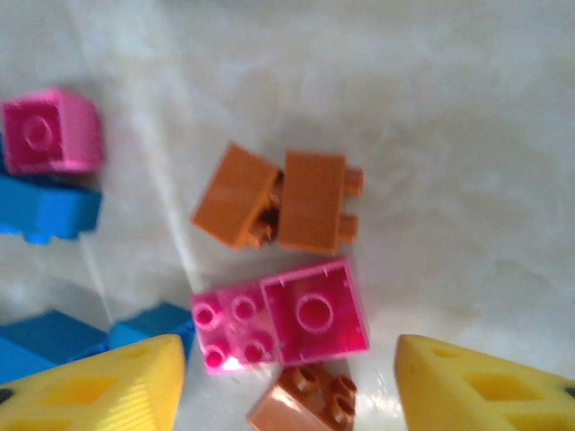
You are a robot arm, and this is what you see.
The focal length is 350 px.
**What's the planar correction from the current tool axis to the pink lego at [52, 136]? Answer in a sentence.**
The in-plane displacement from the gripper axis to the pink lego at [52, 136] amounts to 99 mm left and 40 mm up.

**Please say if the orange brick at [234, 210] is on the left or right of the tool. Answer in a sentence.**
To grasp the orange brick at [234, 210], the jaws have to slide left.

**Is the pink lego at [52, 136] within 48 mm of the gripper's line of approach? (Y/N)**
N.

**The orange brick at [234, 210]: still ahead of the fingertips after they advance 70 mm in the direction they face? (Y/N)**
N.

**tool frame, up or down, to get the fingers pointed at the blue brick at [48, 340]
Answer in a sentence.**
To aim directly at the blue brick at [48, 340], the end effector must shift, in its own frame, down.

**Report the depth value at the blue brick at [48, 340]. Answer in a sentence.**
Relative to the camera, the blue brick at [48, 340] sits at a depth of 150 mm.

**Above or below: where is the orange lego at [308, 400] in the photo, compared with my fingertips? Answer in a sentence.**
In the photo, the orange lego at [308, 400] is below the fingertips.

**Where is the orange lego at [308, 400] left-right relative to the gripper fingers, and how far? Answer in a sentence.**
The lateral move that lines the hand up with the orange lego at [308, 400] is 6 mm right.

